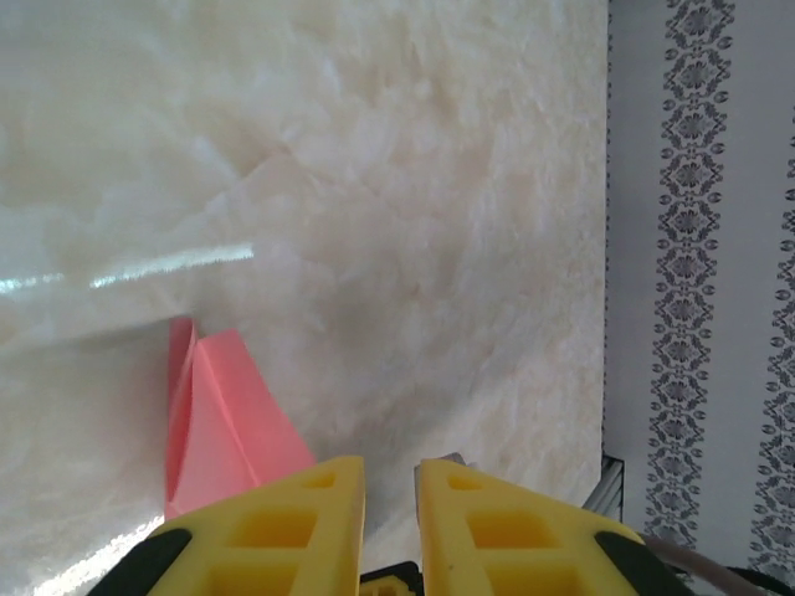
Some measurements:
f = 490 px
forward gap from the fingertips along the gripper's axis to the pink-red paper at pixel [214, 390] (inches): 4.2
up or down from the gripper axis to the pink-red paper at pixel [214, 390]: down
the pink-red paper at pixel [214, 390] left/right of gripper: left
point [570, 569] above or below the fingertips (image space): below
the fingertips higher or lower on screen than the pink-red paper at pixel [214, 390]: lower
